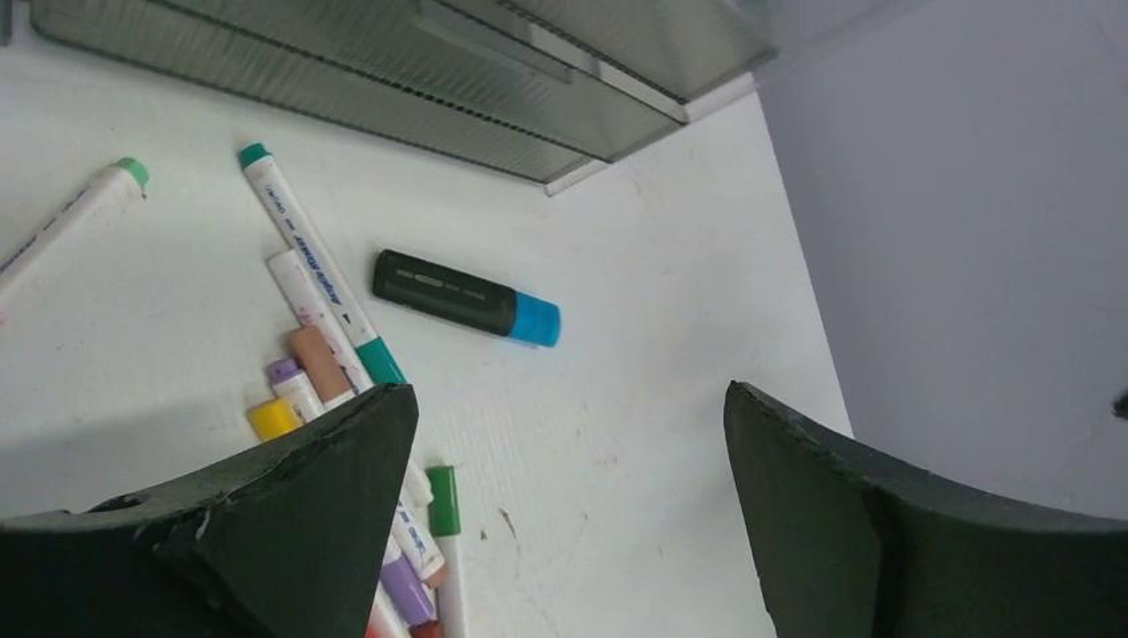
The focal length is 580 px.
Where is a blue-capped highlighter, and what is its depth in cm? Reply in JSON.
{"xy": [417, 285], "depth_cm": 26.2}
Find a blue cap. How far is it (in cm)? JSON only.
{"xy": [534, 328], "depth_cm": 30.6}
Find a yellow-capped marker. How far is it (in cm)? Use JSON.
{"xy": [272, 418], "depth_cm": 21.1}
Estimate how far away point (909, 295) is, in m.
0.66
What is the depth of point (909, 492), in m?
0.08
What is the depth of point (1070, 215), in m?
0.55
